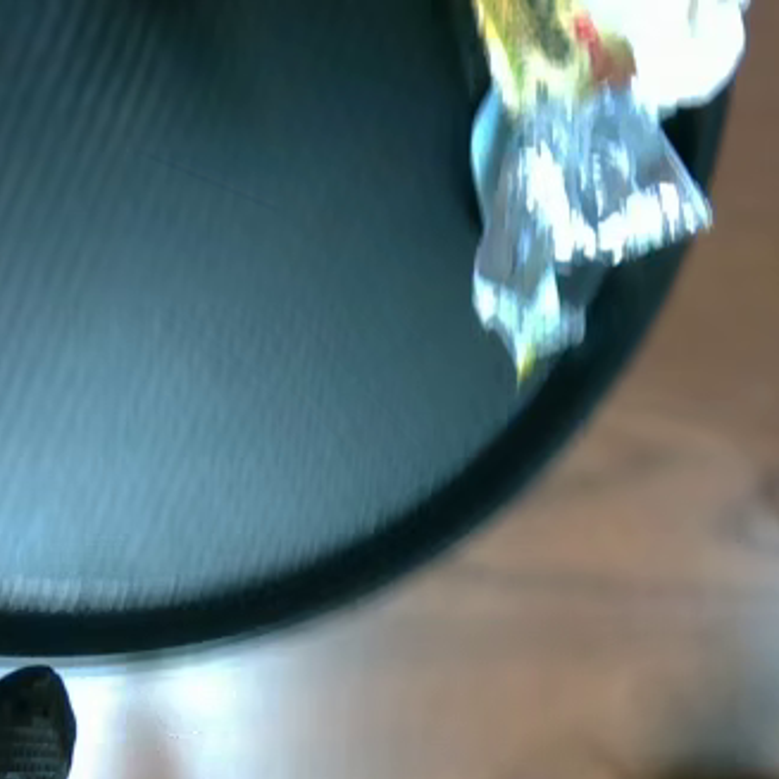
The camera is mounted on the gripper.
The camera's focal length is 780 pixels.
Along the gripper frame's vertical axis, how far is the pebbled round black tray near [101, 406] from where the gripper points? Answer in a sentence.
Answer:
It's 2.3 cm down in the gripper's frame.
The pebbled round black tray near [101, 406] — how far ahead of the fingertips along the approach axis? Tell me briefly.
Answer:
About 13.9 cm along the axis.
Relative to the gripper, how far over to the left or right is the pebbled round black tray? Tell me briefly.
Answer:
About 10.0 cm to the left.
